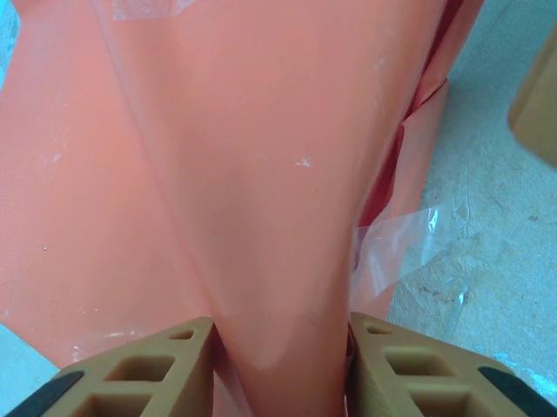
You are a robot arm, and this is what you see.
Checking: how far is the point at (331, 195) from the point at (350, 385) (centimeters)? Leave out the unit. 4.6
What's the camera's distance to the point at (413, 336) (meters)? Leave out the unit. 0.075
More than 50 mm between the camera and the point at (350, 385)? yes
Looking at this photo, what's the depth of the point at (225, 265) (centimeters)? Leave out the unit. 7.6
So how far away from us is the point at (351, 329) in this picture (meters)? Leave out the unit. 0.080
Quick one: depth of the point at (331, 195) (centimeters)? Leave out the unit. 6.9
